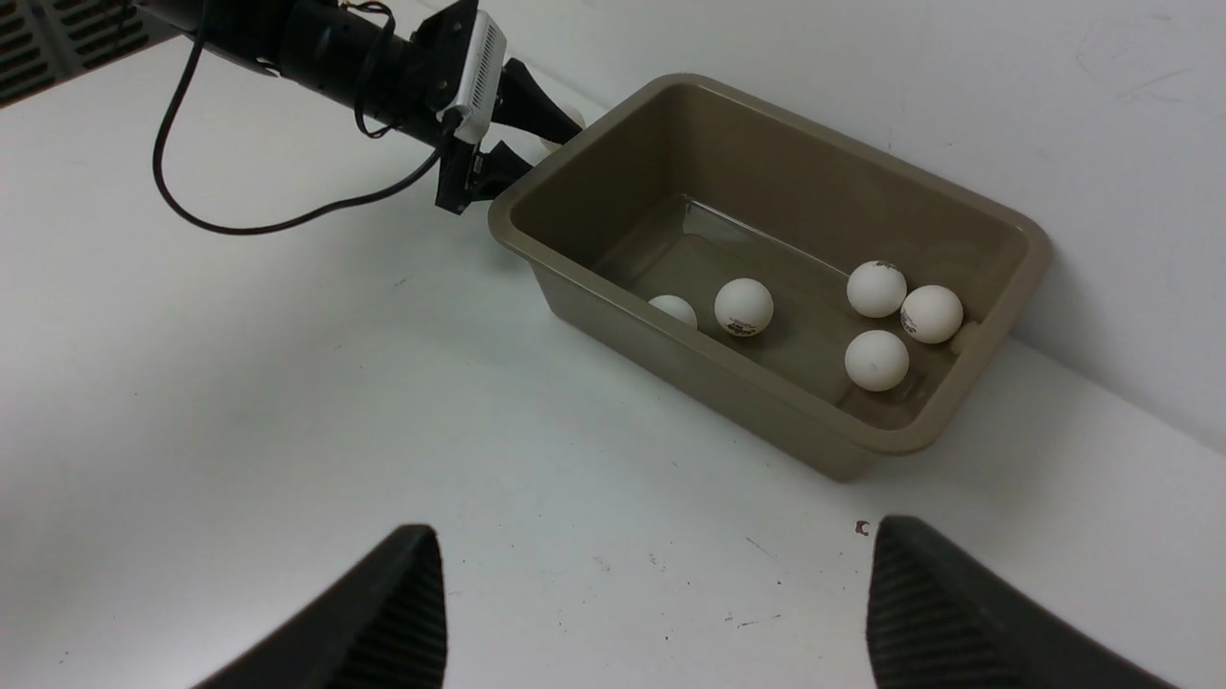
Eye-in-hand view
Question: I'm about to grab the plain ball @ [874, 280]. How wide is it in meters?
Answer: 0.040 meters

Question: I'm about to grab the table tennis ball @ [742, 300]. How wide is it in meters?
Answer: 0.040 meters

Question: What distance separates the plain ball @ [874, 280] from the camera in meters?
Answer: 0.595 meters

